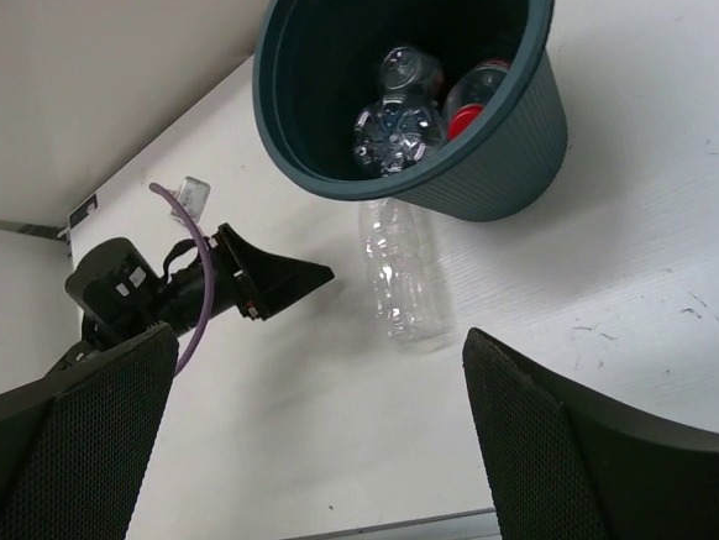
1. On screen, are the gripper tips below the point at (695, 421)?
No
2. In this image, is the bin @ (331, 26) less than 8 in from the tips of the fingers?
No
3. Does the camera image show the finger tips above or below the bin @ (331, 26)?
Below
